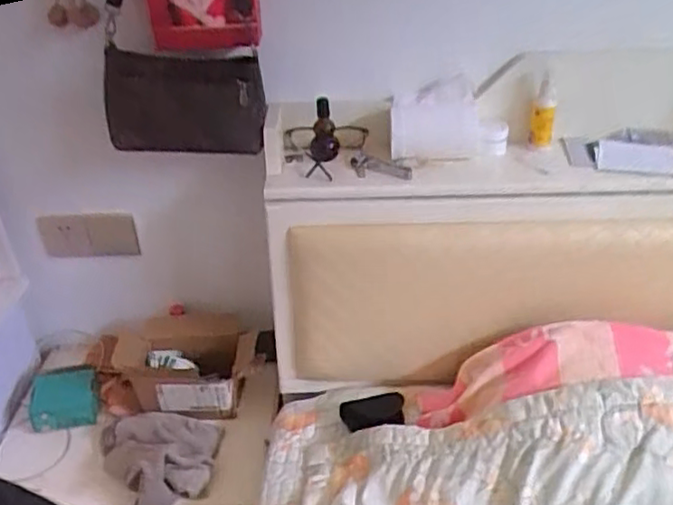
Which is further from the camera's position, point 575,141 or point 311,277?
point 575,141

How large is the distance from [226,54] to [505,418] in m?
0.627

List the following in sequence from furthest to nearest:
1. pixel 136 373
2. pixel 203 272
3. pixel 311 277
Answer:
1. pixel 203 272
2. pixel 136 373
3. pixel 311 277

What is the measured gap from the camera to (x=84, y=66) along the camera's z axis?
965 millimetres

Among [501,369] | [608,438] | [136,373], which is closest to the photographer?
[608,438]

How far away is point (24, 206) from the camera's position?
118.8cm

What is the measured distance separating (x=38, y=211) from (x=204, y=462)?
54.1 centimetres

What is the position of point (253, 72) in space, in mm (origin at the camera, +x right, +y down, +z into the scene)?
(-118, -255, 941)

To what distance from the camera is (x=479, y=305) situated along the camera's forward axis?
996mm

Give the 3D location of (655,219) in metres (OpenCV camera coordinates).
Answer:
(0.463, -0.048, 0.961)

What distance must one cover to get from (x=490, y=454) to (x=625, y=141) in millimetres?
553

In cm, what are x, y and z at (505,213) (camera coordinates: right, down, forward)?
(24.9, -5.8, 97.6)

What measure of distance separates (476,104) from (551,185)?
0.177m

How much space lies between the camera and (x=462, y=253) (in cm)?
96.1

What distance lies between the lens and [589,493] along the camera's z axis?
2.575ft

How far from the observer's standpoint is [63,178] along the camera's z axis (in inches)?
44.77

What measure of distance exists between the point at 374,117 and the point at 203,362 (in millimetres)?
543

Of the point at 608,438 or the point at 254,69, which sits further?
the point at 254,69

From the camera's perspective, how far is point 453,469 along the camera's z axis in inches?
33.74

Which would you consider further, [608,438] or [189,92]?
[189,92]

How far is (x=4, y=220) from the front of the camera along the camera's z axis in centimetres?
119.6

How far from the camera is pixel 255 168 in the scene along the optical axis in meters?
1.010

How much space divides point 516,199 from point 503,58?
0.723 ft
